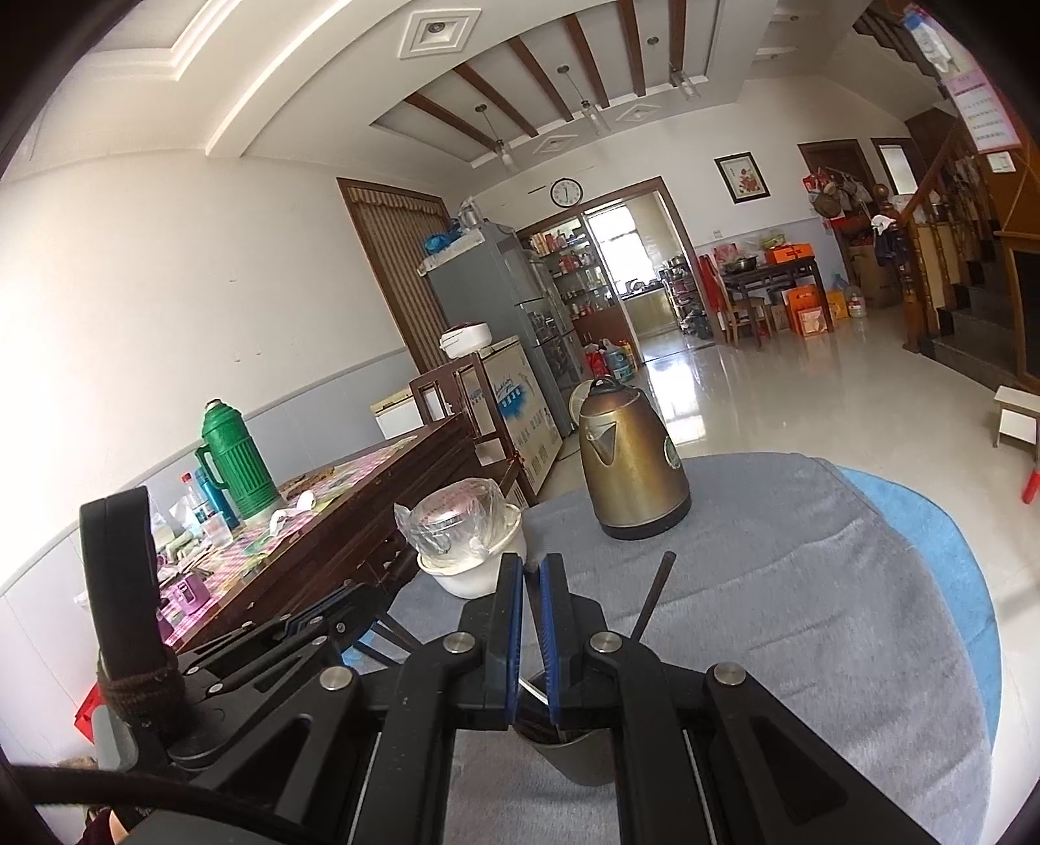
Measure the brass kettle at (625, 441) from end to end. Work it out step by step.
Physical size ≈ 23.8 cm
Opposite edges: (608, 377), (652, 536)
Size in the image = √((652 − 608)² + (536 − 377)²) = 165 px
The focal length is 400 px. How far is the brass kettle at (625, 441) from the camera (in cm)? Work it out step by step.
Distance = focal length × physical size ÷ size in the image = 400 × 23.8 ÷ 165 = 57.7 cm
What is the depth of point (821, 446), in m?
1.49
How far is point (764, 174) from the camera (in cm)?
292.9
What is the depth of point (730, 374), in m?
2.87
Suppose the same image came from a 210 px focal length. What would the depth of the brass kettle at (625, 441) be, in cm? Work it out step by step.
Distance = focal length × physical size ÷ size in the image = 210 × 23.8 ÷ 165 = 30.3 cm
